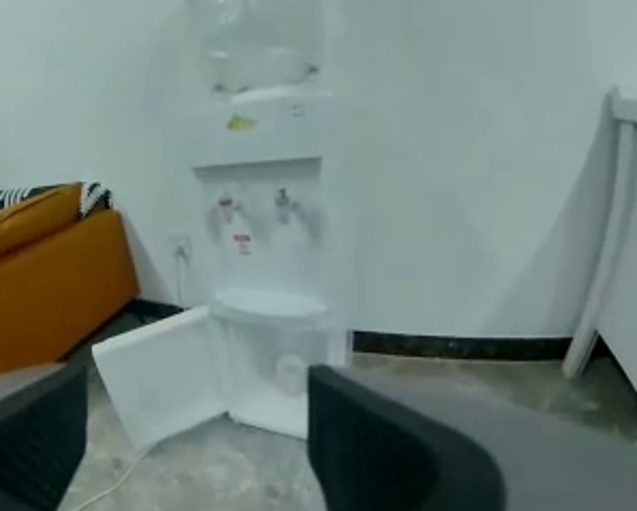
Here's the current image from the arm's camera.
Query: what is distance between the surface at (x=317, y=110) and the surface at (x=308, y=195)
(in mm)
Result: Approx. 148 mm
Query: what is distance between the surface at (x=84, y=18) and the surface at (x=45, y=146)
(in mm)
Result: Approx. 614 mm
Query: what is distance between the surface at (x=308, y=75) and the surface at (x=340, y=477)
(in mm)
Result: Approx. 625 mm
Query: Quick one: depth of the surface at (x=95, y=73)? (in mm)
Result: Approx. 839 mm
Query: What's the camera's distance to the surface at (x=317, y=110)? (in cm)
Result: Approx. 48 cm
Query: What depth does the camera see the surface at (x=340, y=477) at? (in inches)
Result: Approx. 4 in
